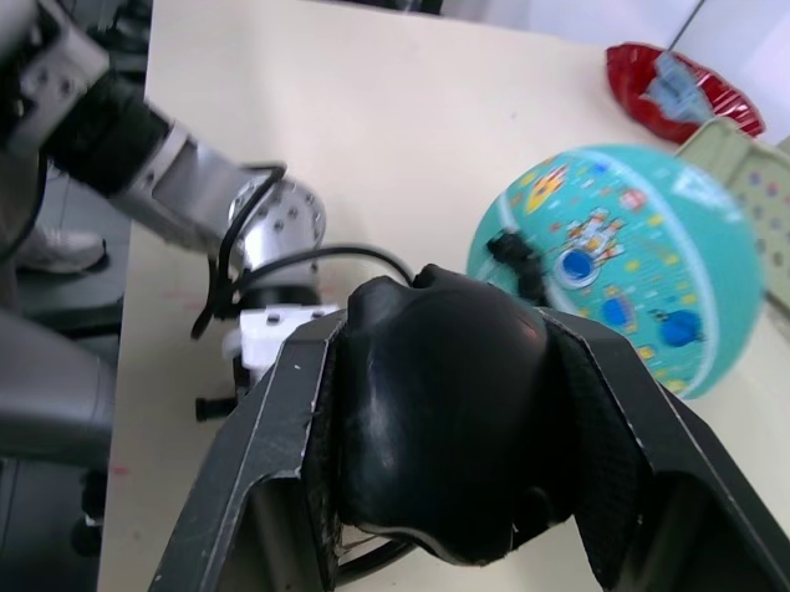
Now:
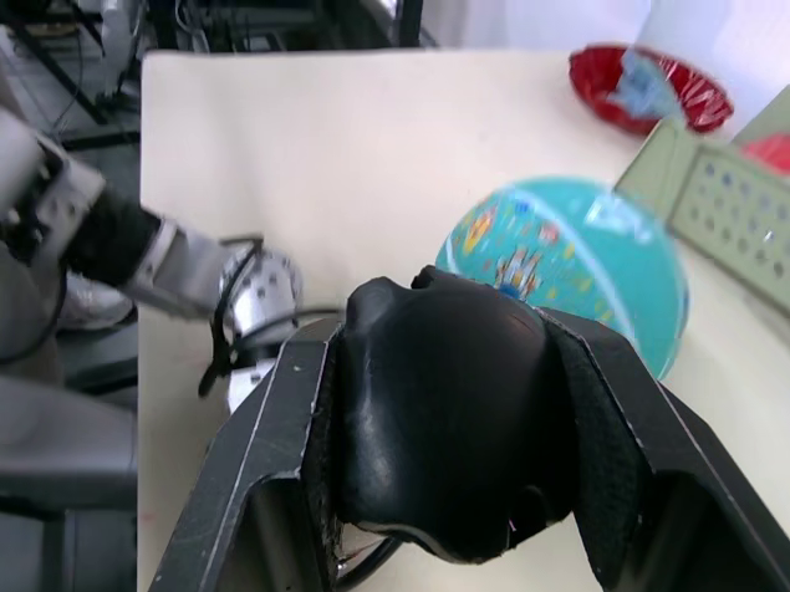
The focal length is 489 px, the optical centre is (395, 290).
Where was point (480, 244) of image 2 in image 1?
[548, 204]
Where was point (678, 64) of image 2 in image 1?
[711, 75]
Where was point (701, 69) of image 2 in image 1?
[731, 84]
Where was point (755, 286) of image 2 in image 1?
[788, 302]
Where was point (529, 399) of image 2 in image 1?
on the gripper
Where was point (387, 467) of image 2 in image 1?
moved
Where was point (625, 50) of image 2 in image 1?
[660, 53]
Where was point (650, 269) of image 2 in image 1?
[737, 253]
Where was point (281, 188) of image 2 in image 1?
[300, 132]
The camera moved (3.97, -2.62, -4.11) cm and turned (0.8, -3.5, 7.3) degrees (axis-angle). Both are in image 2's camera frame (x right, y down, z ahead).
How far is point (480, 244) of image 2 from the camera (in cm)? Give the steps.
Match in image 1: (548, 204)
Lens distortion: small
Corrected for the turn = (548, 204) rotated by (-0.8, 3.5, -7.3) degrees = (569, 188)
Shift in x = 569 - 480 = 89 px
Pixels from centre = 569 - 395 = 174 px
Depth = (focal length * move right - pixels from centre * move ahead) / shift = (489 * 3.97 - 174 * (-4.11)) / 89 = (1941.33 - (-715.14)) / 89 = 2656.47 / 89 = 29.8 cm
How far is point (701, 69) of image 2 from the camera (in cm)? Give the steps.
Match in image 1: (731, 84)
Lens distortion: small
Corrected for the turn = (731, 84) rotated by (-0.8, 3.5, -7.3) degrees = (744, 39)
Shift in x = 744 - 701 = 43 px
Pixels from centre = 744 - 395 = 349 px
Depth = (focal length * move right - pixels from centre * move ahead) / shift = (489 * 3.97 - 349 * (-4.11)) / 43 = (1941.33 - (-1434.39)) / 43 = 3375.72 / 43 = 78.5 cm
